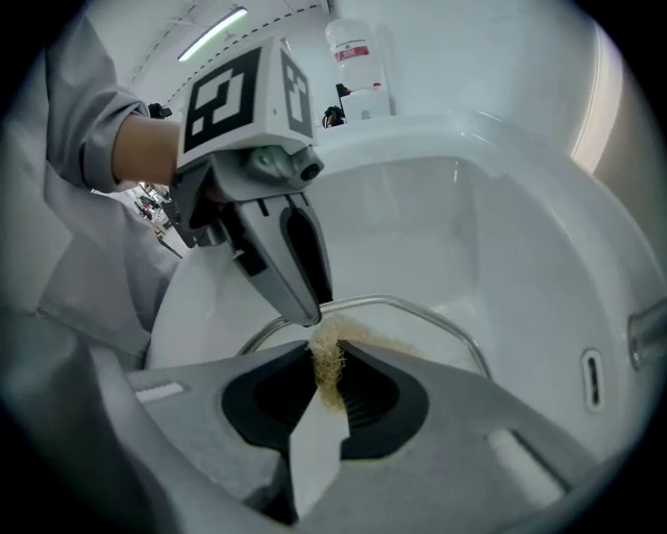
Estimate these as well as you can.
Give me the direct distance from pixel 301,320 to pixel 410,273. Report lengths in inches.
7.2 inches.
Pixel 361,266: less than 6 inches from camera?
No.
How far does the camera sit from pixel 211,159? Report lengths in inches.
2.6 inches.
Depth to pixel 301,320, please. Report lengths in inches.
4.6 inches.
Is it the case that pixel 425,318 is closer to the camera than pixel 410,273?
Yes.
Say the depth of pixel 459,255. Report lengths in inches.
8.3 inches.
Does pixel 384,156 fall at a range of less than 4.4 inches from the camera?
No.
